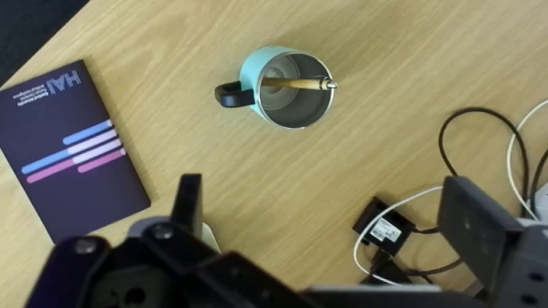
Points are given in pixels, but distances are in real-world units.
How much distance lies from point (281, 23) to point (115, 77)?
22.5 centimetres

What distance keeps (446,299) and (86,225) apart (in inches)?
21.70

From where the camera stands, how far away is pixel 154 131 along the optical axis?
568mm

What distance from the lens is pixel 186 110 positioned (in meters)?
0.572

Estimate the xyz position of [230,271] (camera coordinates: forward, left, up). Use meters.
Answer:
(0.092, 0.009, -0.025)

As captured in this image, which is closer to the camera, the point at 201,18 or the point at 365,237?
the point at 201,18

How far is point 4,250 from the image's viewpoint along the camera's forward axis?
0.554 meters

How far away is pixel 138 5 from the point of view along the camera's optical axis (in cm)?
51.7

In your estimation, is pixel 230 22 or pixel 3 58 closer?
pixel 230 22

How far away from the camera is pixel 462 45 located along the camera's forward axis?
2.154ft

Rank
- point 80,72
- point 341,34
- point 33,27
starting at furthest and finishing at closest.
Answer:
point 33,27, point 341,34, point 80,72

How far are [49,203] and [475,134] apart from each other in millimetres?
629

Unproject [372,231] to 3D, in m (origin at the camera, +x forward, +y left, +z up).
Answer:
(0.681, -0.148, -0.117)

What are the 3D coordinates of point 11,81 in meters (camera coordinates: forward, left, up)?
(0.500, 0.312, 0.086)

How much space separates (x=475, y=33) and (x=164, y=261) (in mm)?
671

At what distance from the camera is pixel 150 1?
520 millimetres

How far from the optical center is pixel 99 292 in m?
0.100

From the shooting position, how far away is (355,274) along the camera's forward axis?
0.718 metres

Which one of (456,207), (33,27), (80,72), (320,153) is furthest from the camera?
(33,27)

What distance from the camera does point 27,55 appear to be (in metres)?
1.149

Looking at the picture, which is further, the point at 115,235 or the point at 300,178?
the point at 300,178

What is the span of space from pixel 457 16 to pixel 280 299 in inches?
25.76

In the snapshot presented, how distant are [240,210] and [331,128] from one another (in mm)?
176
